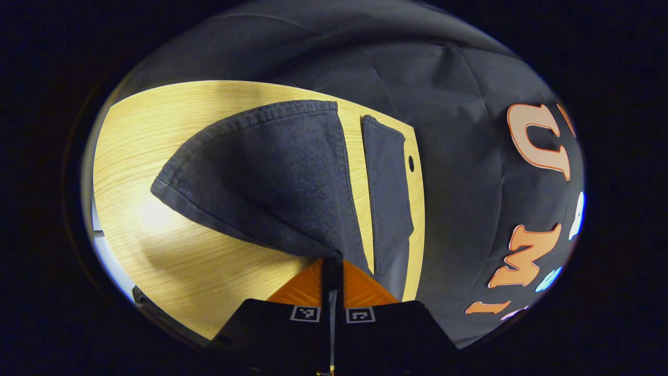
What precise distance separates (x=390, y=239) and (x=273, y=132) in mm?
344

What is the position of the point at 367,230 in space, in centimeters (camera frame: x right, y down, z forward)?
(6.0, 8.0, 28.9)

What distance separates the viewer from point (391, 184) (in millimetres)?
365

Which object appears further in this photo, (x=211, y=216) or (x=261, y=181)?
(x=261, y=181)

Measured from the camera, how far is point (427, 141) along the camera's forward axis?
603 mm

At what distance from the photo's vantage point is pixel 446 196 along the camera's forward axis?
23.00 inches

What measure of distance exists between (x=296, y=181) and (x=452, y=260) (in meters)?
0.82

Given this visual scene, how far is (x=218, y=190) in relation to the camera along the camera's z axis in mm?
106

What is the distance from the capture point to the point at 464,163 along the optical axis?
1.634ft

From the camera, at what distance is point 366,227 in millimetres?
286

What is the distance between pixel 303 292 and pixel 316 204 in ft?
0.33

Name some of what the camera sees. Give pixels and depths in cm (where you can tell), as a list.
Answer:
- light wooden table (173, 261)
- black cloth wall (470, 156): 47.2 cm
- jeans (271, 177): 13.8 cm

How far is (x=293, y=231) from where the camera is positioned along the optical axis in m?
0.15

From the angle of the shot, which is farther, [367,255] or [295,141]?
[367,255]

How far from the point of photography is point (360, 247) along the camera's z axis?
0.25 meters

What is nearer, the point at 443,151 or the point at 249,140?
the point at 249,140

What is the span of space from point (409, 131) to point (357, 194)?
491mm

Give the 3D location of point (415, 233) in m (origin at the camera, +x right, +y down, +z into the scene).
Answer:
(0.308, 0.178, 0.560)
